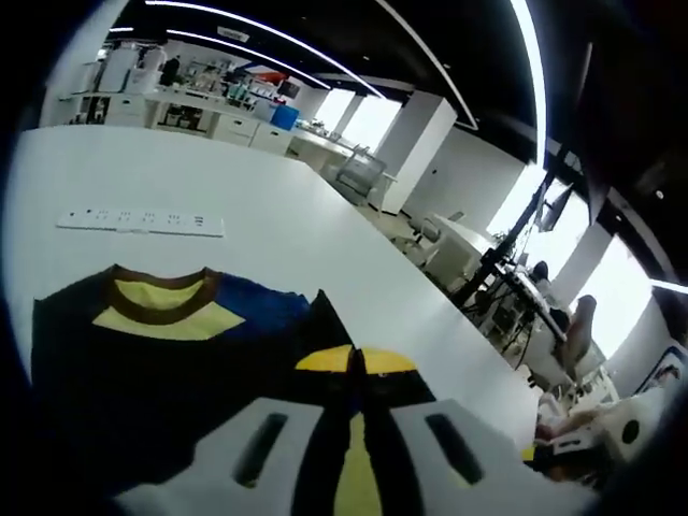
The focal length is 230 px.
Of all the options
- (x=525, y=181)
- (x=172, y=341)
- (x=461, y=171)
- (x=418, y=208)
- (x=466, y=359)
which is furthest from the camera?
(x=418, y=208)

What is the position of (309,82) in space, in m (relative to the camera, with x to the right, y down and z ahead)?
(-1.316, -5.104, 5.208)

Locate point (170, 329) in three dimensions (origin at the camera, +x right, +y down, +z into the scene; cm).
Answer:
(-15.5, 6.3, 13.8)

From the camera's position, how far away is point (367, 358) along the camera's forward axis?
0.101m

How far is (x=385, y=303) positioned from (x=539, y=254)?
12.817ft

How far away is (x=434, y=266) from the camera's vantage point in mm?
2687

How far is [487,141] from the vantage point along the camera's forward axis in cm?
360.5

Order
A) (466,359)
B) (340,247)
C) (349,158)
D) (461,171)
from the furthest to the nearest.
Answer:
(461,171) > (349,158) > (340,247) > (466,359)

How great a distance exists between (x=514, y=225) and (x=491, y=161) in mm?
4132

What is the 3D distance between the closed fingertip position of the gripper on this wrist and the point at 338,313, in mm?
162

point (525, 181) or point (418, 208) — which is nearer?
point (525, 181)

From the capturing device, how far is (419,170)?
4007 millimetres

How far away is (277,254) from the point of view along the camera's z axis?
319 millimetres

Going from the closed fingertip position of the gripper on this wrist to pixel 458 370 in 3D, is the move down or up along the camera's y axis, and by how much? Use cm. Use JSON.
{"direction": "down", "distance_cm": 13.0}

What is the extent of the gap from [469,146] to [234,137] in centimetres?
425.3

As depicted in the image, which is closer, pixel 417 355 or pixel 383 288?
pixel 417 355

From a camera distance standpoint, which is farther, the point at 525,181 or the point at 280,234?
the point at 525,181

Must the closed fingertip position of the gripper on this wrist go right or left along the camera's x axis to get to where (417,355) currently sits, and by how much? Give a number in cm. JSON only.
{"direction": "right", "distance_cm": 9.2}

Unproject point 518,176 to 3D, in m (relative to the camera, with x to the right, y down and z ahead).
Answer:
(3.138, -1.483, 3.295)

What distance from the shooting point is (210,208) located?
0.317 m

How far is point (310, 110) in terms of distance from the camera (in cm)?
552.8

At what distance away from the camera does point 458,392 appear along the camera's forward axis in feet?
0.824

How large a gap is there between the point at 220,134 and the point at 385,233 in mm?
2433

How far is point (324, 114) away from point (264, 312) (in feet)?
22.010

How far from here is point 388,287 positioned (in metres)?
0.400

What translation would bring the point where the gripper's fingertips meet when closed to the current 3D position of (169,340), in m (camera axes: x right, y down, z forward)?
(-0.148, 0.019, 0.006)

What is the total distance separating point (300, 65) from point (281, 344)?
7150 millimetres
